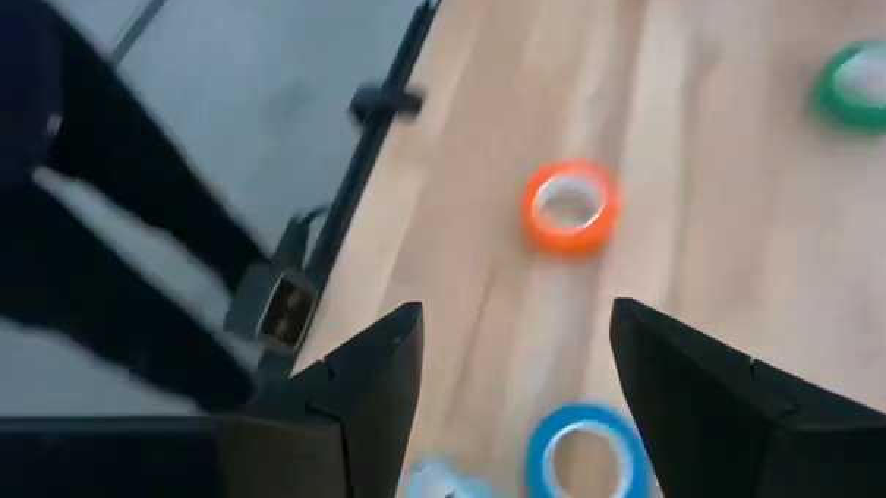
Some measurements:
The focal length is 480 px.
**Question:** What's the distance between the gripper's fingertips and the blue roll located at (587, 454), in cm? Round it.
**Answer:** roughly 20 cm

**Question:** Does the hand's line of travel pass the orange roll located at (570, 204) at a distance of 3 cm or less? True or false?
**Answer:** false

**Question:** How far ahead of the fingertips is the orange roll located at (570, 204), measured along the gripper's pointing direction, in cm? Round it.
**Answer:** roughly 21 cm

